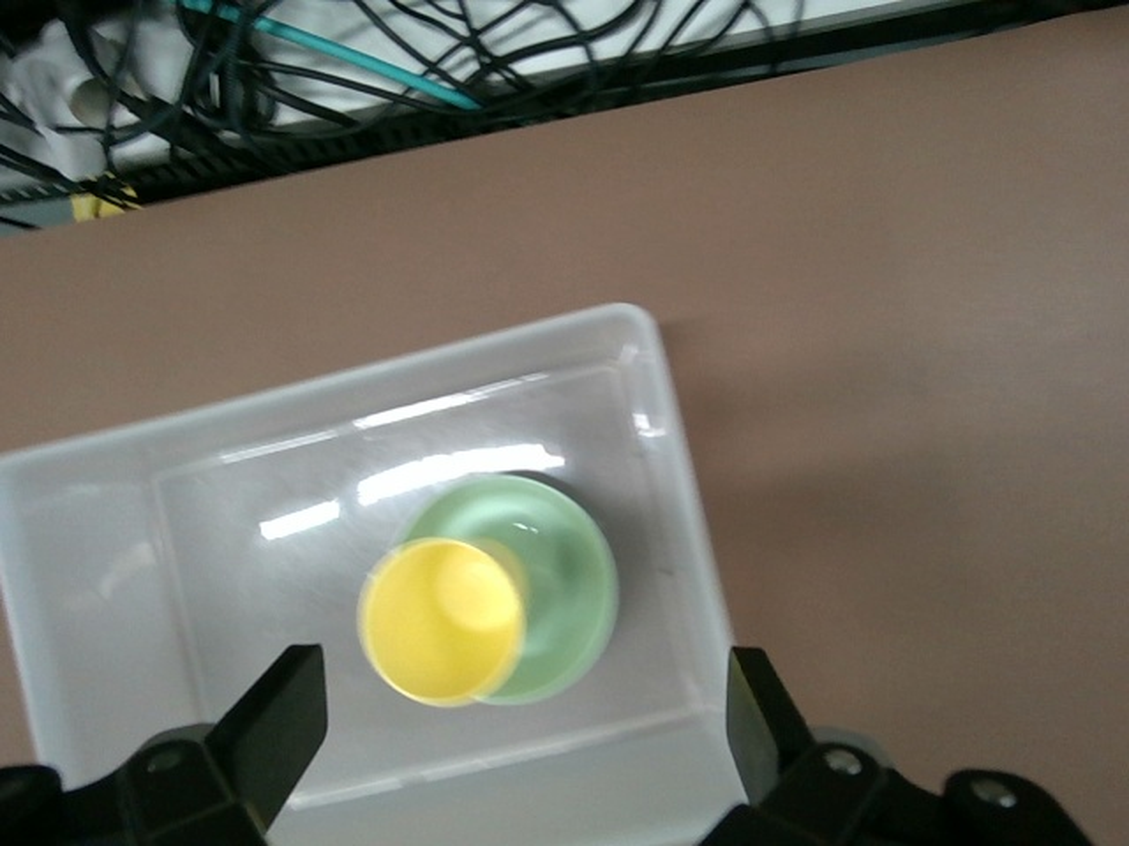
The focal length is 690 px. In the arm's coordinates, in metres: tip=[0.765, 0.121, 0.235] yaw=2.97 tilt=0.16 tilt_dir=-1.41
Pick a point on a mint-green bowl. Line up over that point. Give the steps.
Mint-green bowl: at (554, 573)
Spot straight below the gripper: (575, 564)
Error right in the image ≈ -0.012 m
Error up in the image ≈ -0.007 m
Image right, in the arm's axes = (cos(yaw), sin(yaw)) = (cos(2.97), sin(2.97)) = (-0.985, 0.171)
Image up, in the arm's axes = (-sin(yaw), cos(yaw)) = (-0.171, -0.985)
Move = error right × image right + error up × image up = -0.012 × (-0.985, 0.171) + (-0.007) × (-0.171, -0.985) = (0.013, 0.005) m
New position = tip + move = (0.765, 0.121) + (0.013, 0.005) = (0.778, 0.126) m
Length of the move = √(0.013² + 0.005²) = 0.014 m
Already lined up (within 0.02 m)? 0.014 < 0.02, so yes
